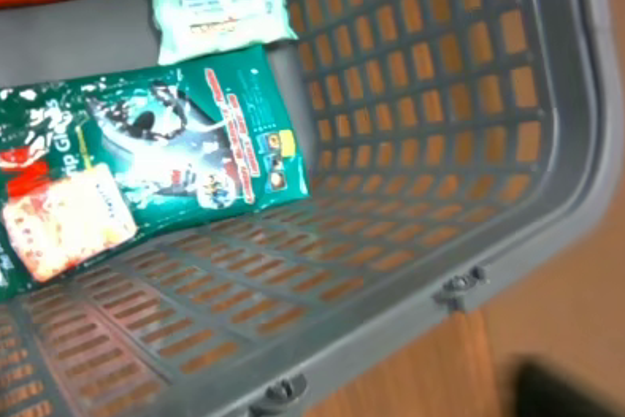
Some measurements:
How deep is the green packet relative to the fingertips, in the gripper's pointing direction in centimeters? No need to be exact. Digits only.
26
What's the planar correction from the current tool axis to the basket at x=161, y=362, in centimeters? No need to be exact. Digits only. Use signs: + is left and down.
[4, 8]
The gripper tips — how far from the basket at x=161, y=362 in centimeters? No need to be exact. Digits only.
12
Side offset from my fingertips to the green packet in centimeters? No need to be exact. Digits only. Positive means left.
15
